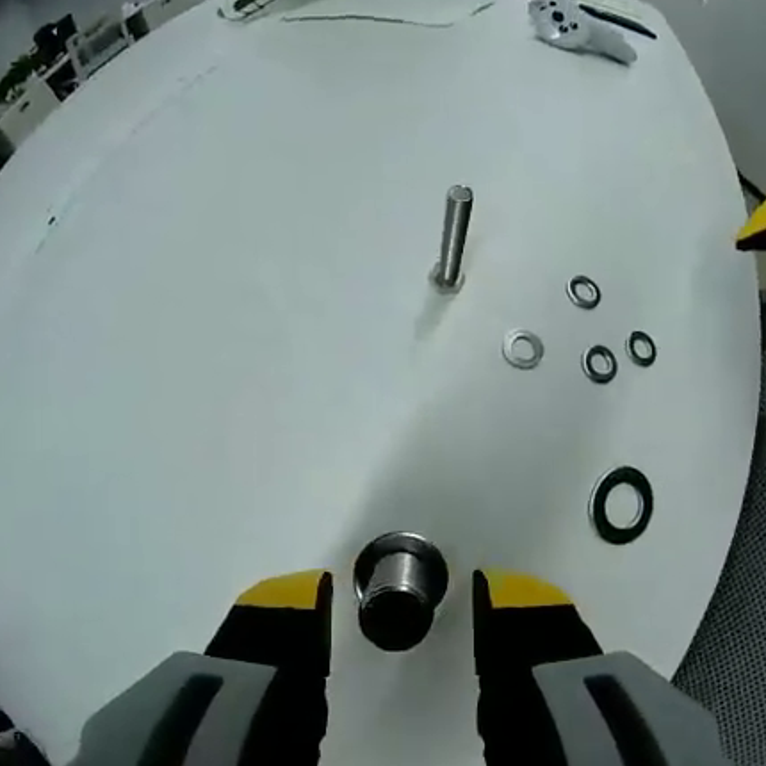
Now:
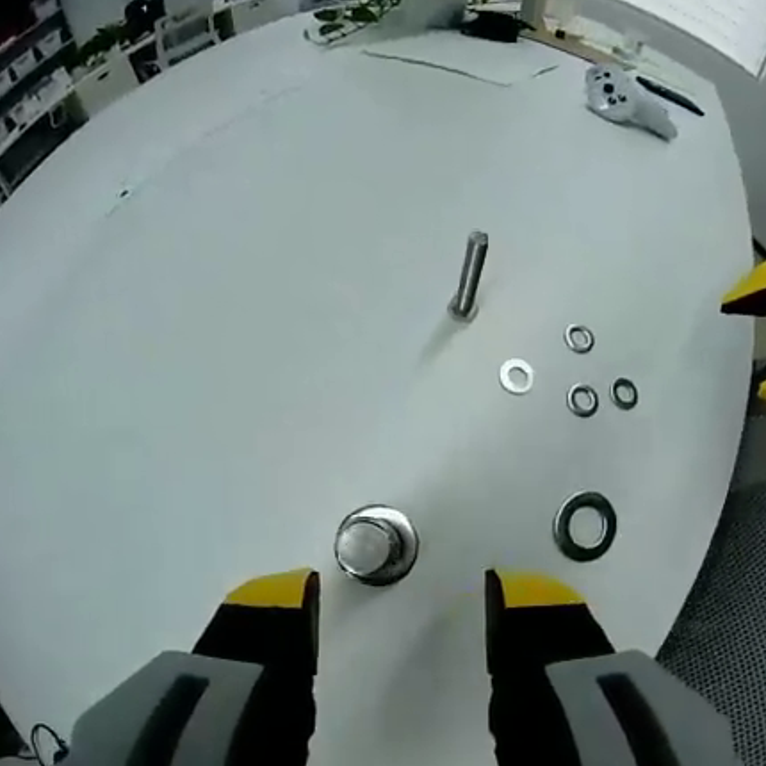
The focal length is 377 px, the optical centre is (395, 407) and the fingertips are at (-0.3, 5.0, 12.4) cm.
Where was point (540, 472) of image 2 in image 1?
[566, 451]
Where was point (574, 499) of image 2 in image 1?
[608, 476]
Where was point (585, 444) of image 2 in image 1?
[609, 413]
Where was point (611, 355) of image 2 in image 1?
[620, 307]
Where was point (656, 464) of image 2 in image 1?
[684, 423]
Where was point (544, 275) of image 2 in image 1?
[531, 223]
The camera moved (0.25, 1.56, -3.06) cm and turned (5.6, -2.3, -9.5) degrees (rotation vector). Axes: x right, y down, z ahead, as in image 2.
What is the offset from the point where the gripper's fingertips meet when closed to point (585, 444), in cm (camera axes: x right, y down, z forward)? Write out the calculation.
Same point in image 1: (609, 413)
Lens distortion: large, but it mostly cancels out here
With the camera's turn undone = (609, 413) rotated by (-5.6, 2.3, 9.5) degrees = (625, 488)
Disparity in y = 488 - 444 = 44 px
Pixels from centre = 488 - 407 = 81 px
Depth = (focal length × move down - pixels from centre × move ahead) / disparity = (377 × 1.56 - 81 × (-3.06)) / 44 = (588.12 - (-247.86)) / 44 = 835.98 / 44 = 19.0 cm
Right of the camera ≈ 10.5 cm
Down from the camera ≈ 2.1 cm
From the fingertips = (right, down, depth) - fingertips = (10.5, 2.1, 19.0) - (-0.3, 5.0, 12.4) = (10.8, -2.9, 6.6) cm
Between the fingers? no
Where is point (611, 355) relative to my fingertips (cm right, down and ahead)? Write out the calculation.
Same point in image 1: (620, 307)
Lens distortion: too large to triangulate
Depth by eye ≈ 20.0 cm
Right of the camera ≈ 13.1 cm
Down from the camera ≈ -3.1 cm
From the fingertips = (right, down, depth) - fingertips = (13.1, -3.1, 20.0) - (-0.3, 5.0, 12.4) = (13.4, -8.1, 7.6) cm
Between the fingers? no
